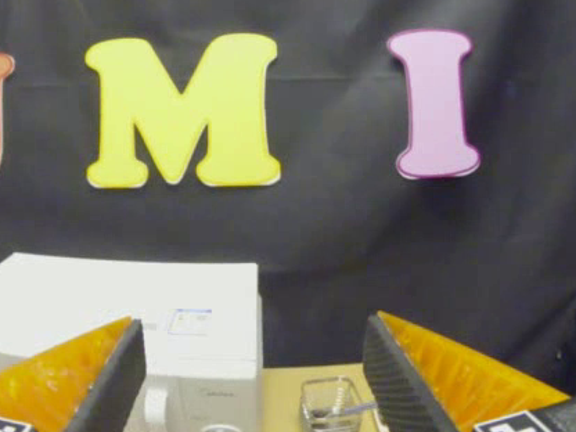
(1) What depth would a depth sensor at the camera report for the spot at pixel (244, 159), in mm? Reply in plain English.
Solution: The spot at pixel (244, 159) appears at a camera distance of 784 mm.
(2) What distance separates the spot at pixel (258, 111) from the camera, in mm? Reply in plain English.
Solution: The camera is separated from the spot at pixel (258, 111) by 762 mm.
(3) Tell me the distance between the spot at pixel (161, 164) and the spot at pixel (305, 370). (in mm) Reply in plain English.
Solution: The spot at pixel (161, 164) and the spot at pixel (305, 370) are 495 mm apart.
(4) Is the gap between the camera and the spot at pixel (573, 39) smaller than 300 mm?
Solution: nope
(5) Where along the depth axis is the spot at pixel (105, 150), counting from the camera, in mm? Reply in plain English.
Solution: The camera is separated from the spot at pixel (105, 150) by 757 mm.
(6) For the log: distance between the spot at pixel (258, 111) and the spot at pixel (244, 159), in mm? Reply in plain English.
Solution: distance from the spot at pixel (258, 111) to the spot at pixel (244, 159) is roughly 102 mm
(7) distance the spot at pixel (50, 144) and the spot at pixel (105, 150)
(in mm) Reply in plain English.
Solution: The real-world distance between the spot at pixel (50, 144) and the spot at pixel (105, 150) is approximately 107 mm.
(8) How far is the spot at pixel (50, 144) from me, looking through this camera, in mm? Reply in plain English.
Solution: Seen from the camera, the spot at pixel (50, 144) lies at a depth of 711 mm.
